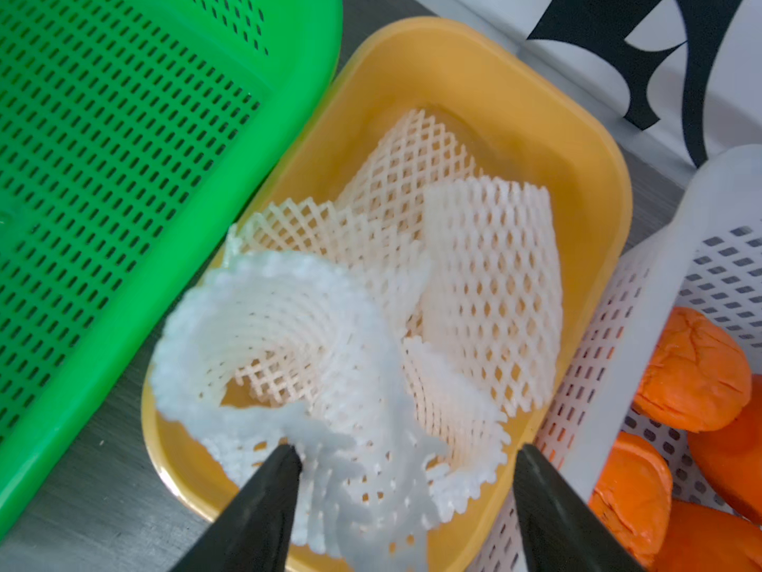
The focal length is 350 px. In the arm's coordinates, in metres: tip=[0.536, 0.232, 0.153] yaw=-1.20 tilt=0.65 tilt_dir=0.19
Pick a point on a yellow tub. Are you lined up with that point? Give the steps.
Yellow tub: at (473, 49)
Where the gripper would land if lowered vertically: (386, 384)
Gap right in the image ≈ 0.040 m
Gap up in the image ≈ 0.169 m
Image right, in the arm's axes = (cos(yaw), sin(yaw)) = (cos(-1.20), sin(-1.20)) = (0.362, -0.932)
Image up, in the arm's axes = (-sin(yaw), cos(yaw)) = (0.932, 0.362)
Move = gap right * image right + gap up * image up = 0.040 * (0.362, -0.932) + 0.169 * (0.932, 0.362) = (0.172, 0.024) m
Goal = tip + move = (0.536, 0.232) + (0.172, 0.024) = (0.708, 0.256) m
Distance to move = sqrt(0.172^2 + 0.024^2) = 0.174 m
Lined up (within 0.02 m)? 0.174 >= 0.02, so no
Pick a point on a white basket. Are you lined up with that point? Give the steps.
White basket: at (637, 296)
Where the gripper would land if lowered vertically: (386, 384)
Gap right in the image ≈ 0.097 m
Gap up in the image ≈ 0.045 m
Image right, in the arm's axes = (cos(yaw), sin(yaw)) = (cos(-1.20), sin(-1.20)) = (0.362, -0.932)
Image up, in the arm's axes = (-sin(yaw), cos(yaw)) = (0.932, 0.362)
Move = gap right * image right + gap up * image up = 0.097 * (0.362, -0.932) + 0.045 * (0.932, 0.362) = (0.077, -0.074) m
Goal = tip + move = (0.536, 0.232) + (0.077, -0.074) = (0.613, 0.158) m
Distance to move = sqrt(0.077^2 + (-0.074)^2) = 0.107 m
Lined up (within 0.02 m)? 0.107 >= 0.02, so no
